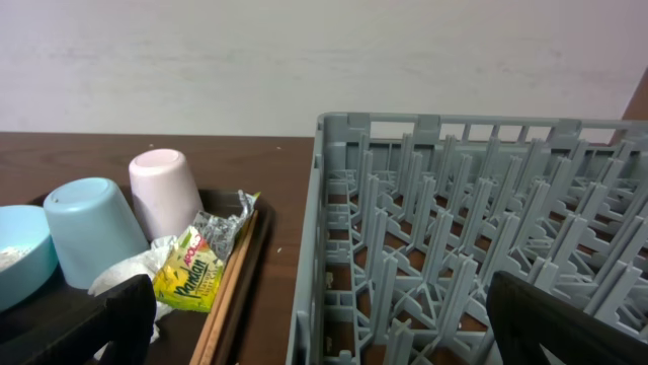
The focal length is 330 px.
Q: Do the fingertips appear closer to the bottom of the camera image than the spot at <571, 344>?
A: No.
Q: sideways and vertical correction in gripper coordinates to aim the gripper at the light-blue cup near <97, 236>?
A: You'd move 19.4 centimetres to the left and 9.0 centimetres down.
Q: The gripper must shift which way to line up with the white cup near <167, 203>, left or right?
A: Hmm, left.
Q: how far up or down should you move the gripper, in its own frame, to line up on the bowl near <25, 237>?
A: The TCP, moving up or down in the gripper's own frame to center on the bowl near <25, 237>, needs to go 12.1 centimetres down.
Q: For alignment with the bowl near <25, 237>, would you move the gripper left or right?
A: Left, I think.
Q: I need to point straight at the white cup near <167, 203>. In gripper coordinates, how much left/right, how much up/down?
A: To line the gripper up with the white cup near <167, 203> in its own frame, it should move 15.9 centimetres to the left and 8.9 centimetres down.
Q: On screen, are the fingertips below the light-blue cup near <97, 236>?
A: Yes.
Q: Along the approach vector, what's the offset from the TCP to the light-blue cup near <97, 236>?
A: Looks like 16.3 centimetres.
